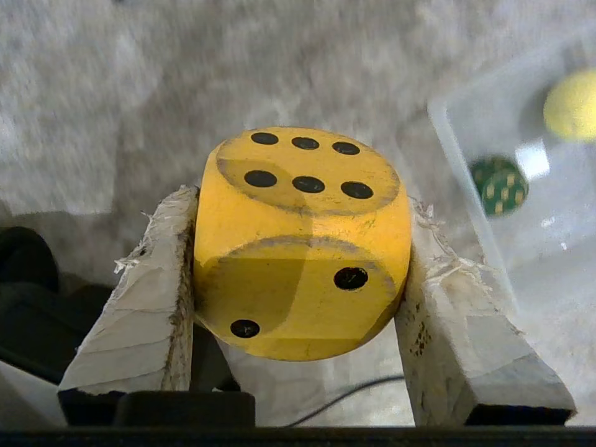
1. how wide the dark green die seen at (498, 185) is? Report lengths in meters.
0.048 m.
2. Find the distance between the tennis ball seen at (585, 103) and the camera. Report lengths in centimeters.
37.2 cm.
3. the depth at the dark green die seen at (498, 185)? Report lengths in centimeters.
40.8 cm.
